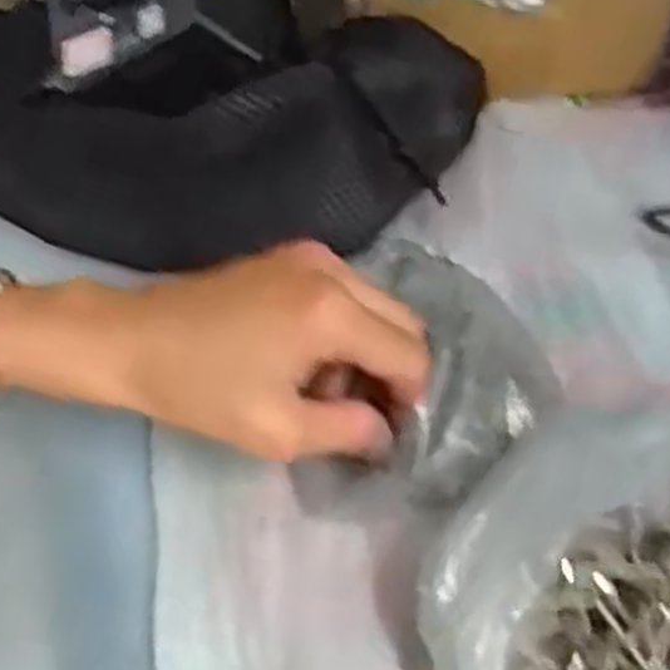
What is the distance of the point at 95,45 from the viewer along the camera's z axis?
43.8 cm

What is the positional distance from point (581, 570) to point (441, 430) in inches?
2.73

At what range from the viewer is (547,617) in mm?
331

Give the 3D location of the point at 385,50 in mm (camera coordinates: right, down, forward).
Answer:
(24, -130, 477)

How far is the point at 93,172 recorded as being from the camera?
18.91 inches

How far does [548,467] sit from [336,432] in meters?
0.08

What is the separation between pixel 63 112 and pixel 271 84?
95 millimetres

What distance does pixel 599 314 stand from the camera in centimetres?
43.5

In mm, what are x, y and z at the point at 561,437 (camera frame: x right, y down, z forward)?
(85, 39, 376)

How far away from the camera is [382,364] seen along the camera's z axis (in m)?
0.35

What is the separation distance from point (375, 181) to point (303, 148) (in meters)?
0.04

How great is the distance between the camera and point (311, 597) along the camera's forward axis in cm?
35.9

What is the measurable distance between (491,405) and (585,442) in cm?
3.7

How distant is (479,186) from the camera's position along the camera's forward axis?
1.555ft

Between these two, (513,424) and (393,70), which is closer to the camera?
(513,424)

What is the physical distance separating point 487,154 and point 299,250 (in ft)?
0.55

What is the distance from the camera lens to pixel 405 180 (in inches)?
17.99

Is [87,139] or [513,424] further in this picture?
[87,139]

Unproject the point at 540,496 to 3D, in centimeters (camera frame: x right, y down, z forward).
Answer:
(7.4, 5.8, 35.7)

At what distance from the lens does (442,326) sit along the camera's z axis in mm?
379
